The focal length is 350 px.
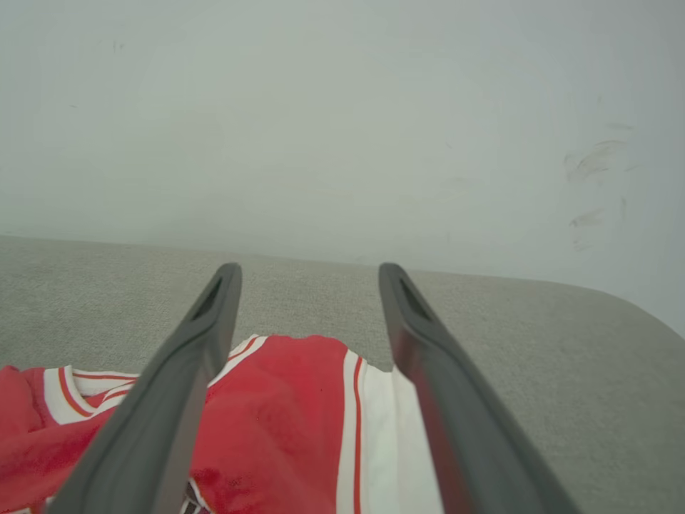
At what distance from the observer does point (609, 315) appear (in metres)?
0.392

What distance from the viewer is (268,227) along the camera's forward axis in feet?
2.044

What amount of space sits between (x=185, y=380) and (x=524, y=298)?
40.8cm

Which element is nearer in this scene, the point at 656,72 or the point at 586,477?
the point at 586,477

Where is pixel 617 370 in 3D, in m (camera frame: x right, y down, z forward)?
(0.230, 0.095, 0.308)

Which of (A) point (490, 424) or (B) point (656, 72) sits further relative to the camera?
(B) point (656, 72)

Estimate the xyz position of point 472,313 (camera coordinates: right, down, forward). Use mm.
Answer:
(129, 56, 362)

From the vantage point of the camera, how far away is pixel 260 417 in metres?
0.182

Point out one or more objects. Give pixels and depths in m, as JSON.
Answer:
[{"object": "pale wall", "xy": [308, 107], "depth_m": 0.532}, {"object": "red cloth", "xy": [278, 406], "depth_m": 0.194}]

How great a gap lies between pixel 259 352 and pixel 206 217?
1.486 ft

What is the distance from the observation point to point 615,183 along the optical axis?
0.563 meters

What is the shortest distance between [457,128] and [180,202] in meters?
0.484

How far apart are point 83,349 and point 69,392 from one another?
0.188 ft

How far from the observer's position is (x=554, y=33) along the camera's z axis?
0.480 m

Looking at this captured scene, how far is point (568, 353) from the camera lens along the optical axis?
1.051 ft

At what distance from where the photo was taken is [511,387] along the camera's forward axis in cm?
27.5

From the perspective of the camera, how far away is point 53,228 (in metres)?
0.649

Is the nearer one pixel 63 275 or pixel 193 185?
pixel 63 275
